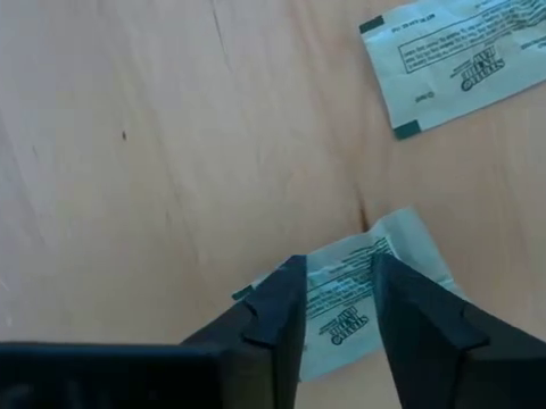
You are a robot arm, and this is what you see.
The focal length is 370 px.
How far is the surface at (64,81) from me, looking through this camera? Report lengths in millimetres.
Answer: 104mm
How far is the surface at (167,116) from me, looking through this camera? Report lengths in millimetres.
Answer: 101mm
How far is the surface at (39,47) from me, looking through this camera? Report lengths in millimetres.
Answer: 104mm
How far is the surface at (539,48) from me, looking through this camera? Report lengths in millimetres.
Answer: 89mm
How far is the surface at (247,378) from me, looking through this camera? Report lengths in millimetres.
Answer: 41mm
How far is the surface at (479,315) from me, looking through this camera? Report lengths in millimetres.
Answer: 65mm
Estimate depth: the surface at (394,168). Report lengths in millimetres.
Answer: 95mm
